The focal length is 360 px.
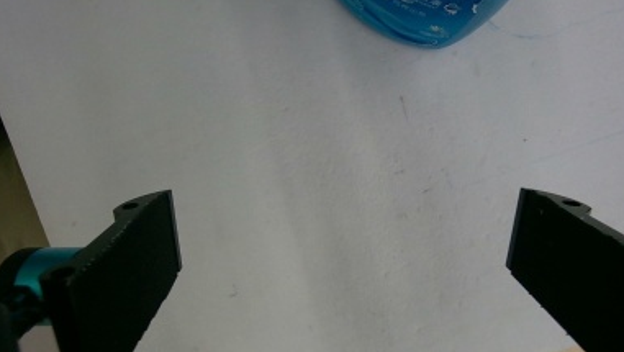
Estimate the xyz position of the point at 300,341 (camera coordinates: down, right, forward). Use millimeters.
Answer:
(105, -7, 223)

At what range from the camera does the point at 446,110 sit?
0.723 feet

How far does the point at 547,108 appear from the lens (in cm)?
22.2

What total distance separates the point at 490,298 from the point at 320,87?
17.0 centimetres

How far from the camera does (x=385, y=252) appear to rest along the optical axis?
0.222 metres

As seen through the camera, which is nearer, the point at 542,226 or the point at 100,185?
the point at 542,226

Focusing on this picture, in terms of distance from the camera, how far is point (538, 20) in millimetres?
220

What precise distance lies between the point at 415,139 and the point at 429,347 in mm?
132

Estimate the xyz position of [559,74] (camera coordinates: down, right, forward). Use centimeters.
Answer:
(-6.2, 15.2, 22.1)

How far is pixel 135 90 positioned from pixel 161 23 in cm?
4.4

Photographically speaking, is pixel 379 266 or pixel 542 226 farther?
pixel 379 266

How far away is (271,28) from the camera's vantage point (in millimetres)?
216

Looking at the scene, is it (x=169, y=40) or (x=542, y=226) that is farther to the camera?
(x=169, y=40)

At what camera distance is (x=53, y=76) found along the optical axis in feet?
0.704

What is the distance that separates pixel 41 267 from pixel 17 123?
0.662 ft

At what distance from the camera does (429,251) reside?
0.223 metres

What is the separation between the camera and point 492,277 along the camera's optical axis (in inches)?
8.85

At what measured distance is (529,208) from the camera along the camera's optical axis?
9.3 cm

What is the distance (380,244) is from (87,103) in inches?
7.91

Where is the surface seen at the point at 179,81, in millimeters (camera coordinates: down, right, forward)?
(-58, -81, 216)

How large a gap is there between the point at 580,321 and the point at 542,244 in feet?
0.060
